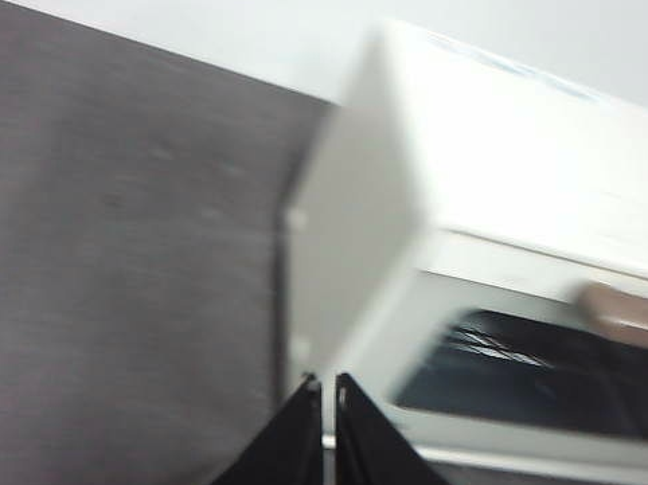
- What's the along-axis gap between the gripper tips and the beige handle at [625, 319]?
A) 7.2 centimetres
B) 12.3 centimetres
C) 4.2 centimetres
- B)
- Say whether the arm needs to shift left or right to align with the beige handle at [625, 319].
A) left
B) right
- B)
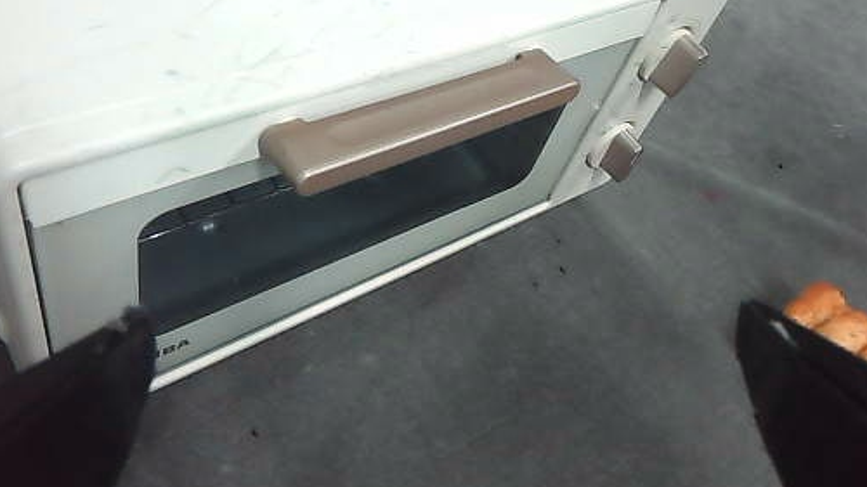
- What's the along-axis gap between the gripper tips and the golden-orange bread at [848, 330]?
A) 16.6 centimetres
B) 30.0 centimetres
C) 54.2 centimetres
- B)
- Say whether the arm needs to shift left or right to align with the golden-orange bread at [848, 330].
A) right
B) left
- A)
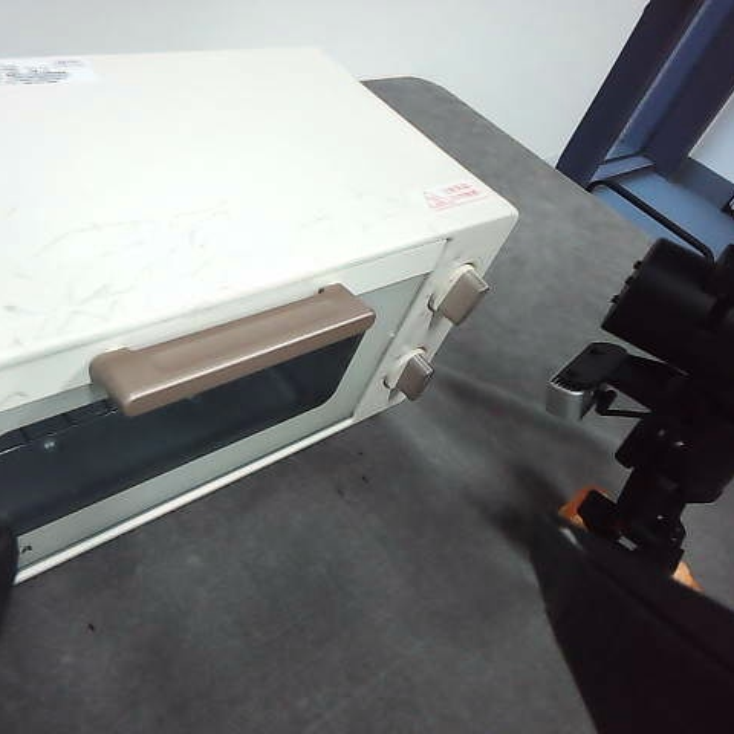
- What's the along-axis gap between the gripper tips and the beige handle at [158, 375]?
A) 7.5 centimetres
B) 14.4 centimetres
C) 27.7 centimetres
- B)
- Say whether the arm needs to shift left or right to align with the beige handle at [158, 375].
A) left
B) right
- A)
